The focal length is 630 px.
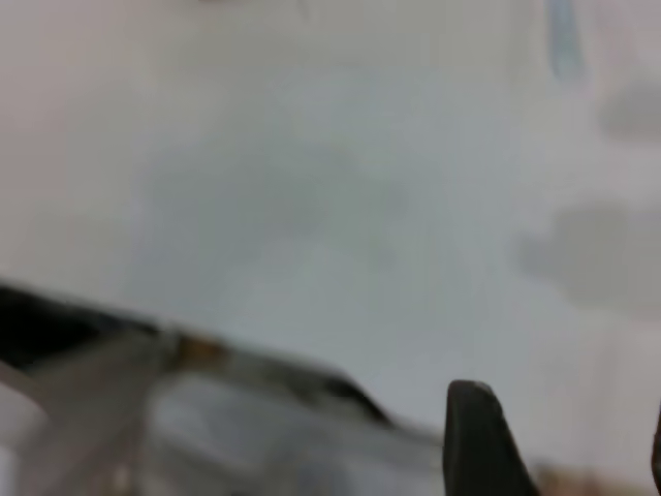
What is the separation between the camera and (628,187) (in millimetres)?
335

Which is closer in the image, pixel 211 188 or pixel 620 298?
pixel 620 298

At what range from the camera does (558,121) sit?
0.341 meters

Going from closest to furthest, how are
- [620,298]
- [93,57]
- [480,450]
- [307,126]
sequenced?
[480,450]
[620,298]
[307,126]
[93,57]

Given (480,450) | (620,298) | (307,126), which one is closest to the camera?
(480,450)

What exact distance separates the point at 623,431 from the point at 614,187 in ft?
0.460

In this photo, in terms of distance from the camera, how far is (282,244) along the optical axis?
41.4cm

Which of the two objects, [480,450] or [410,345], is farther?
[410,345]

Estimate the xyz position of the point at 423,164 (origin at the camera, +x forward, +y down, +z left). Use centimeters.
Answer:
(37.1, -5.2, -5.8)

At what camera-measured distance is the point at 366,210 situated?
38.9cm

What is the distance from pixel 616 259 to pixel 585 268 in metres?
0.016

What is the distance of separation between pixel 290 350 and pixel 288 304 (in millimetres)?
33

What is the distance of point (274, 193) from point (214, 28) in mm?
112

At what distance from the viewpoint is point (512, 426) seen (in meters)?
0.383

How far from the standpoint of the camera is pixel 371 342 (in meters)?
0.405

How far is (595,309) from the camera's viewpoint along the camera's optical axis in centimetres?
35.3

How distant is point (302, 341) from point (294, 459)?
87 mm

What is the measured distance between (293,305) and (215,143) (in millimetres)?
120

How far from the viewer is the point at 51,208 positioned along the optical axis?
480 mm

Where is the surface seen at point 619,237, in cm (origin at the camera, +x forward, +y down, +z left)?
(34.2, -0.9, -15.8)

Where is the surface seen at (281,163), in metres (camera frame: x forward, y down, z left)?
(0.404, -0.058, 0.028)

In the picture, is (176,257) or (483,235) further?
(176,257)

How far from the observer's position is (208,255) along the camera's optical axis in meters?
0.436
